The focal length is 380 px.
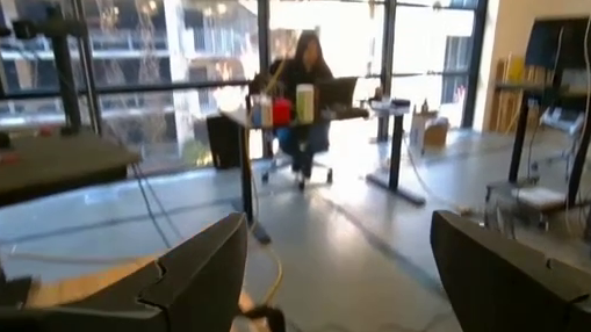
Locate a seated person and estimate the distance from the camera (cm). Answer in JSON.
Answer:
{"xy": [305, 65], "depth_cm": 315.3}

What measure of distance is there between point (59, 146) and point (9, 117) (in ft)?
8.373

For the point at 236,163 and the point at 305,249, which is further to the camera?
the point at 236,163

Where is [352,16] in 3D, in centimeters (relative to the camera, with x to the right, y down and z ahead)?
(65.0, -169.7, 421.2)

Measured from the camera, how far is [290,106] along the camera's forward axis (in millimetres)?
2457

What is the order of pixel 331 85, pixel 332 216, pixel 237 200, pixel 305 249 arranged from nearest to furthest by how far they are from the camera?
pixel 305 249 → pixel 331 85 → pixel 332 216 → pixel 237 200

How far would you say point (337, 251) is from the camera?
2.493 m

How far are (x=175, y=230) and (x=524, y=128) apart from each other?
9.785 ft

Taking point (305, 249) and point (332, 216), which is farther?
point (332, 216)

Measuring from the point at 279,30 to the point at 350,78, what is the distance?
1.360m

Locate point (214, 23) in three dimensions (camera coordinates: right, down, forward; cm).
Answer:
(-77.7, -136.9, 361.1)

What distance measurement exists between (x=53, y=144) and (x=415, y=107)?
105.80 inches

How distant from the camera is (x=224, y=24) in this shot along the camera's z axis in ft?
11.989

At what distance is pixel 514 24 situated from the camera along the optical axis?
4.775 m

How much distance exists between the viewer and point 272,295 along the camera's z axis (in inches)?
81.29

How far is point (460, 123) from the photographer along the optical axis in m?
5.598

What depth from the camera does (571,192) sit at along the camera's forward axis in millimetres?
2776

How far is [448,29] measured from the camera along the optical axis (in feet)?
16.458
